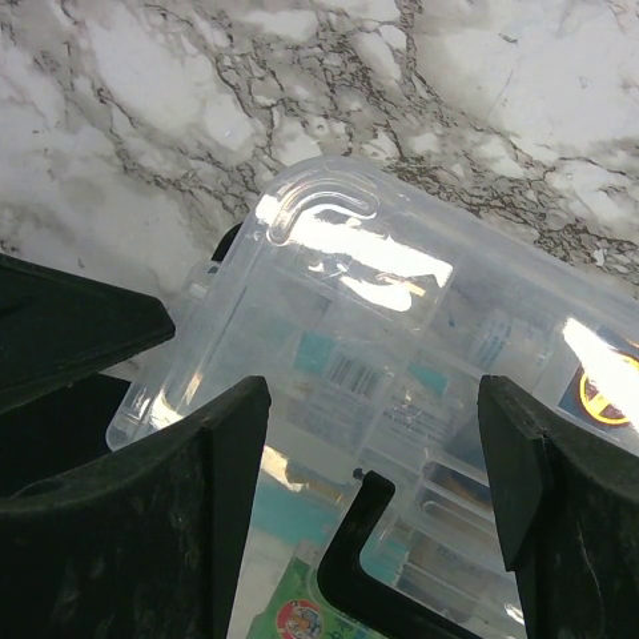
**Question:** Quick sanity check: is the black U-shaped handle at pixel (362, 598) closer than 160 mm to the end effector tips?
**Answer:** yes

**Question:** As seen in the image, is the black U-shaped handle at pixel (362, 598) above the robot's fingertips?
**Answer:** no

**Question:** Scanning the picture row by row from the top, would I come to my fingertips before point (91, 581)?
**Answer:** yes

